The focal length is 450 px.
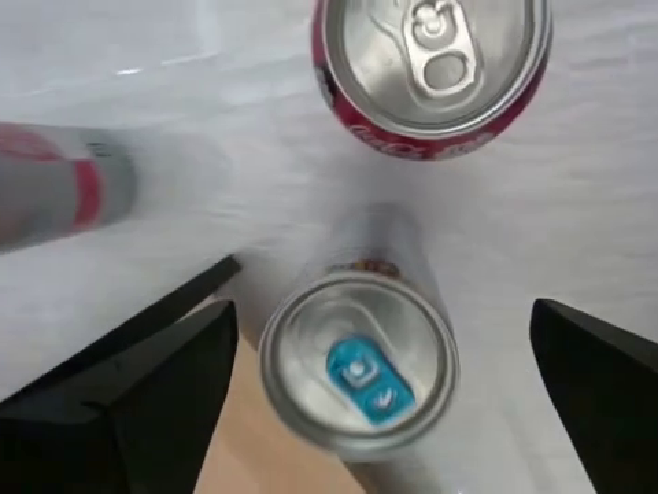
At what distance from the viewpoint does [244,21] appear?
22.7 cm

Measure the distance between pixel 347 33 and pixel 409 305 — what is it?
0.227 ft

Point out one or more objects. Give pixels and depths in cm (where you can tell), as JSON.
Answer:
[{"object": "red band", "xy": [88, 192]}, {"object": "red can", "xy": [432, 55], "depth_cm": 10.5}]

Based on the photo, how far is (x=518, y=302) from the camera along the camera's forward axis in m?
0.23

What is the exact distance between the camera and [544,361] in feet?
0.34

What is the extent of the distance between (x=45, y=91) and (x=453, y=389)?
26.4 centimetres

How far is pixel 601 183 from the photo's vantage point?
21.6cm

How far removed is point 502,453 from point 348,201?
0.17 meters

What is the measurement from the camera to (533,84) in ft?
0.36

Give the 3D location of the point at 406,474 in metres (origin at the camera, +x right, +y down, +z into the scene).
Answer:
(0.048, 0.139, 0.268)

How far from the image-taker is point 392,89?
0.364ft

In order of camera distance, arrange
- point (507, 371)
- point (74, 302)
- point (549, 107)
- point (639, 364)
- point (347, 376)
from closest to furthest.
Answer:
point (639, 364) < point (347, 376) < point (549, 107) < point (507, 371) < point (74, 302)

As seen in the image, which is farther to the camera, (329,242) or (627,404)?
(329,242)

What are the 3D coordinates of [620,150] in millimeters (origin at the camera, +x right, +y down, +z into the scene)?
(144, -48, 211)

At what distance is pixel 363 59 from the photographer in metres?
0.11

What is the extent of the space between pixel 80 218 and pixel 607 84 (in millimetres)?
261

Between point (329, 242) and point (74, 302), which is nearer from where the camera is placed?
point (329, 242)

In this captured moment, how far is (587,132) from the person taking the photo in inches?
8.35
